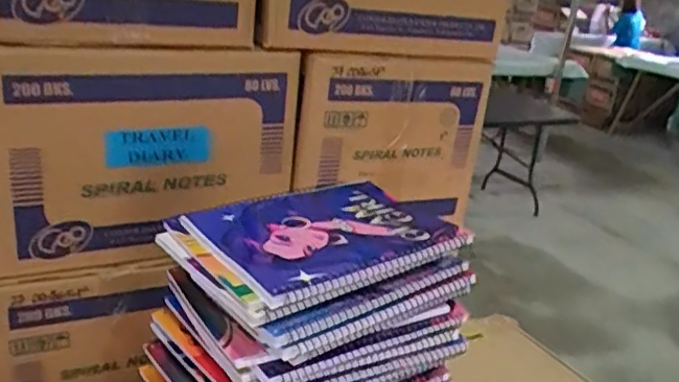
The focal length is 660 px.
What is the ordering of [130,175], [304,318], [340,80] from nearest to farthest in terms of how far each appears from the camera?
[304,318] < [130,175] < [340,80]

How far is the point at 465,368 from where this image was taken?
1053 millimetres

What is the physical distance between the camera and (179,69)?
0.904 metres

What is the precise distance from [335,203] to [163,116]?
1.359 ft

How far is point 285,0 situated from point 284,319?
659mm

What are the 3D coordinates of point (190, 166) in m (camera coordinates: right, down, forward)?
(-0.216, -0.036, 0.955)

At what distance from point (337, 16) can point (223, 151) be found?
27.3 cm

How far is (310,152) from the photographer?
1.053 meters

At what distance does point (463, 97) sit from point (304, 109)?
0.315 metres

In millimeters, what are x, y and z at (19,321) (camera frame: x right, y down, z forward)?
(-443, 182, 911)

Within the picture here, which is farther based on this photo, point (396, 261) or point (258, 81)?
point (258, 81)

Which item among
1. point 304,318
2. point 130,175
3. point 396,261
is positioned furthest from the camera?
point 130,175

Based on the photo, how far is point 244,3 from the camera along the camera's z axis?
945mm

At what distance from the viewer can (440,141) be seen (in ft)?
3.857

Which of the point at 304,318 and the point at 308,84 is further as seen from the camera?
the point at 308,84

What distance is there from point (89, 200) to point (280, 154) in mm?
290

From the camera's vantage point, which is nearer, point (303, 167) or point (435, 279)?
point (435, 279)

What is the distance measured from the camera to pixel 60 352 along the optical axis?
95.4cm

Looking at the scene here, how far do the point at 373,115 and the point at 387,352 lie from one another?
60.9 centimetres

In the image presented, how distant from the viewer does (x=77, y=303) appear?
3.041 feet

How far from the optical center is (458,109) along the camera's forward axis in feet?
3.846

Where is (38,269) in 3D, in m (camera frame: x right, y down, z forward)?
(-0.409, 0.107, 0.892)

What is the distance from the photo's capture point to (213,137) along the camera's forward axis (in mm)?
964
